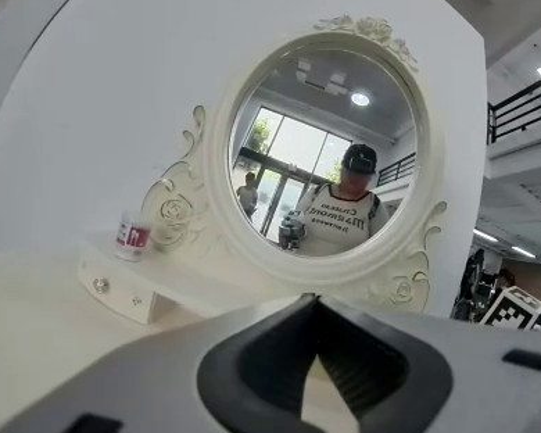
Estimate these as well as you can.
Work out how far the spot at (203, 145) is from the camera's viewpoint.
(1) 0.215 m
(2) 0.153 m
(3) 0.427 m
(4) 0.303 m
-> 3
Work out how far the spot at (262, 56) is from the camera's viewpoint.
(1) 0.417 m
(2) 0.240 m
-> 1
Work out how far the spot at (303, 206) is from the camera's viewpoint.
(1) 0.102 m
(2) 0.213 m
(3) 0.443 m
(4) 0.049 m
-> 3
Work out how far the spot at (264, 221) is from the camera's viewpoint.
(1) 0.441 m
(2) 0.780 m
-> 1
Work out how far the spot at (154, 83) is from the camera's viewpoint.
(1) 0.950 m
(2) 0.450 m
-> 2
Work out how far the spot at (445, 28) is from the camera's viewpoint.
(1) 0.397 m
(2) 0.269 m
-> 1
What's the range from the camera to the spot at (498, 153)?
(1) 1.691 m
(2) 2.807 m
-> 1
